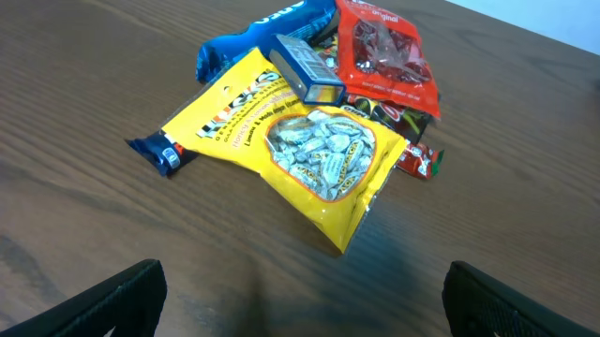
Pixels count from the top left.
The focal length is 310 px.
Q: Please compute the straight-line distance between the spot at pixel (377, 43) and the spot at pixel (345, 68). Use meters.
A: 0.045
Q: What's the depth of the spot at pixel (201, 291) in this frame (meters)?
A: 0.186
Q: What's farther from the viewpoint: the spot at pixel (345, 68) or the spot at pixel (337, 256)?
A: spot at pixel (345, 68)
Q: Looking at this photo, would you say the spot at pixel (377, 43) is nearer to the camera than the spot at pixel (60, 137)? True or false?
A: false
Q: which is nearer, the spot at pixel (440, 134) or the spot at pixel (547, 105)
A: spot at pixel (440, 134)
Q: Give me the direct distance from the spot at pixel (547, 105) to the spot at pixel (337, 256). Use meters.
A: 0.353
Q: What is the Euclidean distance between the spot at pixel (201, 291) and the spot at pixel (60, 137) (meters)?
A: 0.164
